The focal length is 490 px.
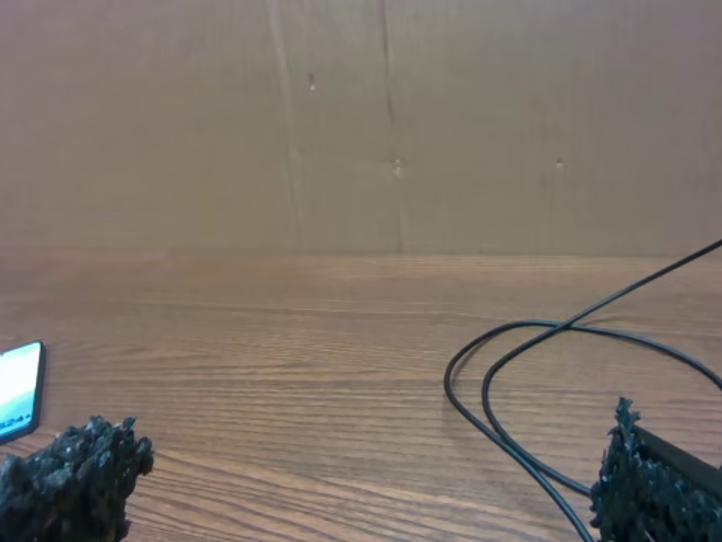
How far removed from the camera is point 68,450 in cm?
7.7

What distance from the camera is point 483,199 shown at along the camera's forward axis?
0.603 m

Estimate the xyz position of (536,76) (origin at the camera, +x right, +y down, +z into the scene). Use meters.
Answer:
(0.193, -0.215, 0.530)

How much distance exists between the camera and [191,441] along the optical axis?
379 millimetres

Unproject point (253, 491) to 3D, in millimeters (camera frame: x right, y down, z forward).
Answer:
(-72, 147, 327)

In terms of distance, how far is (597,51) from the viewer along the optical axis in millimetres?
502

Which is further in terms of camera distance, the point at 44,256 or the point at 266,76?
the point at 44,256

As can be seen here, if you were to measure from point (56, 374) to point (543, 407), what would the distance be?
461 millimetres

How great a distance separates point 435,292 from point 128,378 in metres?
0.325

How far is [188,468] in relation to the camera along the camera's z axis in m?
0.353

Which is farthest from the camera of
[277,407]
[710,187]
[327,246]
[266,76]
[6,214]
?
[6,214]

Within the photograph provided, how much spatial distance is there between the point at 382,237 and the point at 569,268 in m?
0.240

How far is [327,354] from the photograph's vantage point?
46.6cm

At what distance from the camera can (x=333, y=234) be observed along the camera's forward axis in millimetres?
688

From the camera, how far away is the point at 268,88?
632mm

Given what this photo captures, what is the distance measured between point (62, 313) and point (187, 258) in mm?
187

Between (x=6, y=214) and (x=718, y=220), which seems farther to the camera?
(x=6, y=214)

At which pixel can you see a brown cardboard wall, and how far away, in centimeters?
(376,122), 60.7 centimeters
